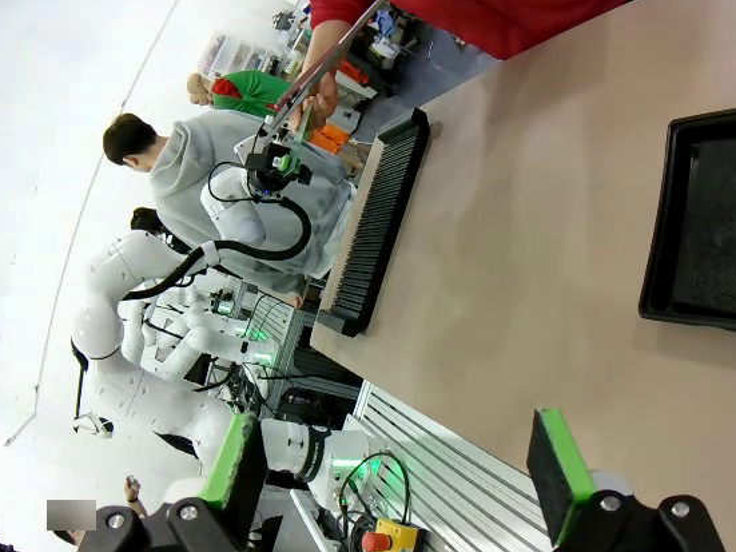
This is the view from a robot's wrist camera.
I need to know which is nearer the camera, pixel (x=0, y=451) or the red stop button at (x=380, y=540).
the red stop button at (x=380, y=540)
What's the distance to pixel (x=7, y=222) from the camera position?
approximately 13 feet
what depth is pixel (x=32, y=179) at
approximately 14 feet
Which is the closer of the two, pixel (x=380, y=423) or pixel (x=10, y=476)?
pixel (x=380, y=423)
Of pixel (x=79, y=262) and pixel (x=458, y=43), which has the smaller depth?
pixel (x=458, y=43)
